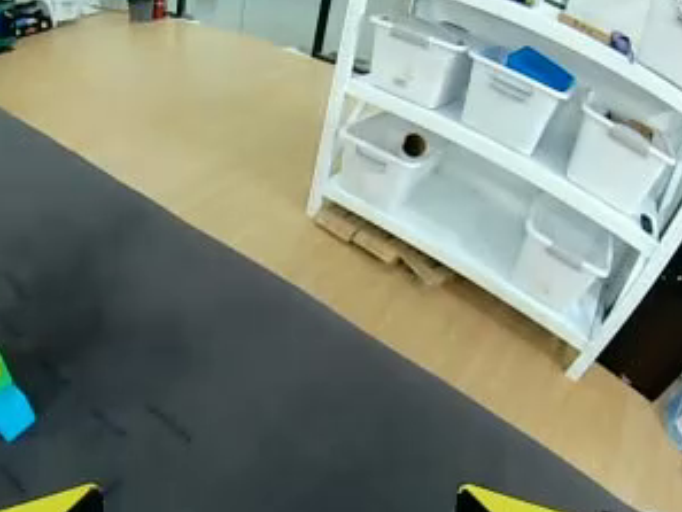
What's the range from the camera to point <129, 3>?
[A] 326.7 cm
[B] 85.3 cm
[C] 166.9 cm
[A]
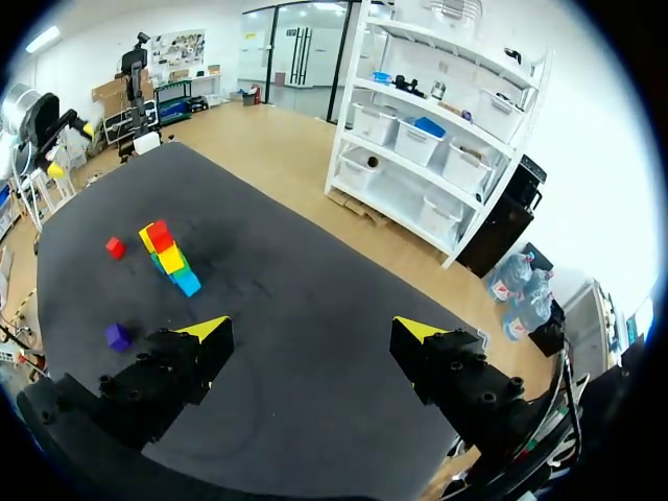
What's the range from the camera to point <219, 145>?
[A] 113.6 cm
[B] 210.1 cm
[B]
